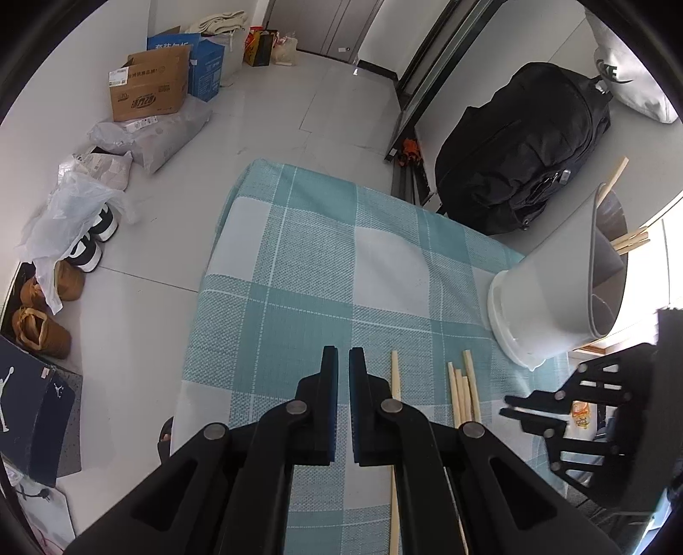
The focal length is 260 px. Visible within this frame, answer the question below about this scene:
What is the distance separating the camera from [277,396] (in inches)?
5.70

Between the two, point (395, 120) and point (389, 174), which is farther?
point (395, 120)

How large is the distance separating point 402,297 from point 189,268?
21.90 inches

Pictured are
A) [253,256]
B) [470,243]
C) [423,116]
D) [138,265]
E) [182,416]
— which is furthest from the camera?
[423,116]

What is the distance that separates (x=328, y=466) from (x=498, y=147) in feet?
1.748

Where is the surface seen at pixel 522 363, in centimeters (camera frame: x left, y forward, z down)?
(-17.9, 20.7, 7.0)

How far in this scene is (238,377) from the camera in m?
0.141

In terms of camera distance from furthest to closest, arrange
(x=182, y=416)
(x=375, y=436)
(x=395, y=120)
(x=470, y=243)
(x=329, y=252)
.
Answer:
(x=395, y=120) → (x=470, y=243) → (x=329, y=252) → (x=182, y=416) → (x=375, y=436)

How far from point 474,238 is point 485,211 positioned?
0.225 m

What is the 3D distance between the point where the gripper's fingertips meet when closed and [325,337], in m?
0.043

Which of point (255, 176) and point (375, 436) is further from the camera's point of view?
point (255, 176)

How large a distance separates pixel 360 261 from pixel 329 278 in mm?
31

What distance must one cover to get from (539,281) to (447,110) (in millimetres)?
1047

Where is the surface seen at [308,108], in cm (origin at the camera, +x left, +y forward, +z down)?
(15.2, 102.6, -87.3)

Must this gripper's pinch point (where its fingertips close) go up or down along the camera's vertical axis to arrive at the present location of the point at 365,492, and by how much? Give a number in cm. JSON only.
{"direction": "down", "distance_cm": 9.5}

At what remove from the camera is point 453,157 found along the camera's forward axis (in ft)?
1.651

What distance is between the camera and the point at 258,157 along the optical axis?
78.5 cm

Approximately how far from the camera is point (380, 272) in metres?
0.210

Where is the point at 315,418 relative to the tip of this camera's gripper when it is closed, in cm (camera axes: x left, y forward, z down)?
(0.7, -6.0, 0.2)

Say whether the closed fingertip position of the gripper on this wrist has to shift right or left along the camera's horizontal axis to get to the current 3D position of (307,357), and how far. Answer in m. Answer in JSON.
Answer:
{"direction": "left", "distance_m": 0.021}

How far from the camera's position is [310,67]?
51.33 inches

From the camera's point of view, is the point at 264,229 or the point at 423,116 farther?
the point at 423,116

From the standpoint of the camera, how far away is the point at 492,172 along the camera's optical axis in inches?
15.39

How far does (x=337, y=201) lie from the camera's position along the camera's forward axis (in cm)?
22.7

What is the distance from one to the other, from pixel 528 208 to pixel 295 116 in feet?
3.298

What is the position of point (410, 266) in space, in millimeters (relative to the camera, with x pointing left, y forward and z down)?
(-61, 223, -22)

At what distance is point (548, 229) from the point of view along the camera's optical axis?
0.401 m
